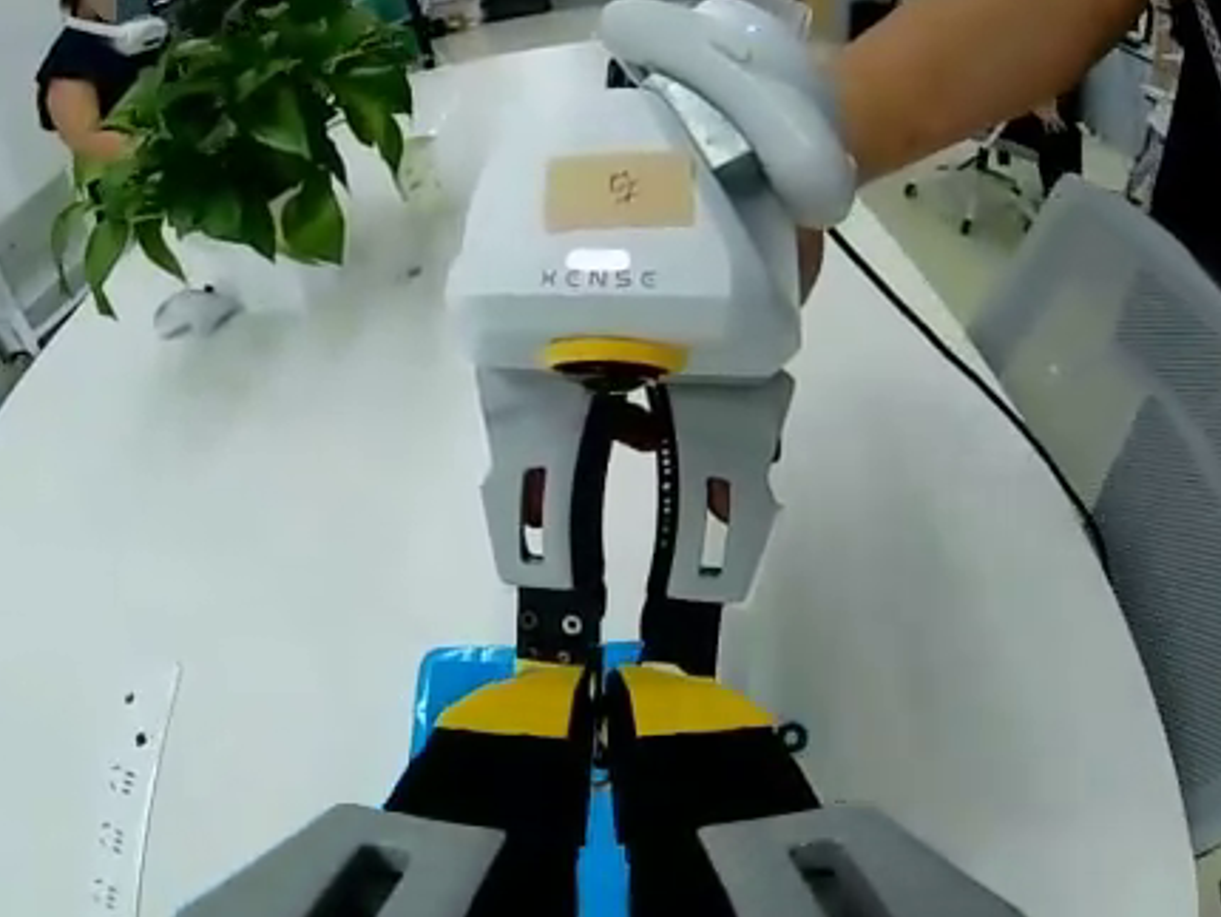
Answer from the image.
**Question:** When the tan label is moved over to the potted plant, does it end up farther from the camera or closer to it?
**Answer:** farther

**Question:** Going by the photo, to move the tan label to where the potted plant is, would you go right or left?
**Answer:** left

